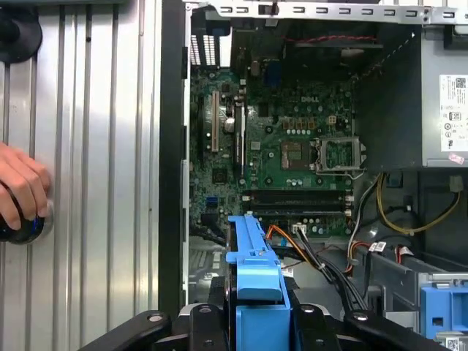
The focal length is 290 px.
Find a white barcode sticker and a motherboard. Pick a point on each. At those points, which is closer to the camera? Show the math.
White barcode sticker: pixel (454, 104), depth ≈ 29.0 cm
Motherboard: pixel (275, 150), depth ≈ 42.3 cm
Comparison: 29.0 < 42.3
Answer: white barcode sticker
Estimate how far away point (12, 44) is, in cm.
42.4
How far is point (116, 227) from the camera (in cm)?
43.2
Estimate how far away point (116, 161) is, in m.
0.435
